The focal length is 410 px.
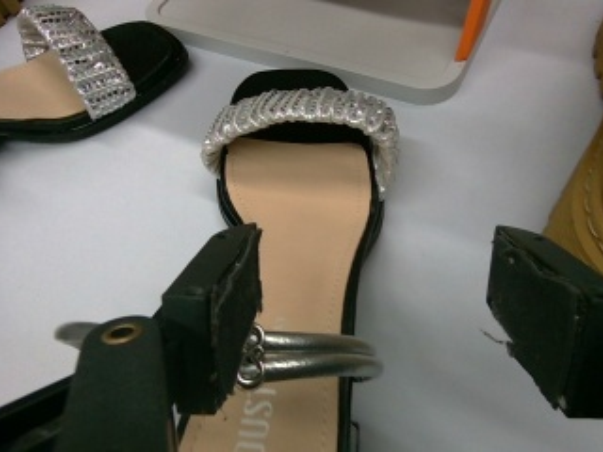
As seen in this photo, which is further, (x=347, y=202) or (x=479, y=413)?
(x=347, y=202)

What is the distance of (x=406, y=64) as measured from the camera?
244mm

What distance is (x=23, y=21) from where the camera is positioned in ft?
0.910

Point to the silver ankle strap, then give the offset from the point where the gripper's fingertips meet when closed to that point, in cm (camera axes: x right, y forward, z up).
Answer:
(317,351), offset (-1.5, -1.3, -2.2)

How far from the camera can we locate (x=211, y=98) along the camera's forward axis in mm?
270

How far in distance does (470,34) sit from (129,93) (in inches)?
8.16

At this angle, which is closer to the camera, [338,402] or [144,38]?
[338,402]

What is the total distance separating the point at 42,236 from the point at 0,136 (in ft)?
0.321

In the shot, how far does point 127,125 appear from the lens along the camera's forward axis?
0.888 ft

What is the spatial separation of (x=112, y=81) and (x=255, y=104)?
0.363 ft

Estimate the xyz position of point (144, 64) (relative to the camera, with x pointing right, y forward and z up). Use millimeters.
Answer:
(-101, 273, 104)

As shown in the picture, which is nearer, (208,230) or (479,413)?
(479,413)

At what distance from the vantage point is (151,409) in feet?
0.175

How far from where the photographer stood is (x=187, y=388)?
0.235ft

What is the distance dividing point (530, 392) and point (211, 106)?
234 mm

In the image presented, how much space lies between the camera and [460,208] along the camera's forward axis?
0.655 ft

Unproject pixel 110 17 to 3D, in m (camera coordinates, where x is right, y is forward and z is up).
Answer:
(-0.151, 0.338, 0.166)

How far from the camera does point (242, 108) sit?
20.2cm
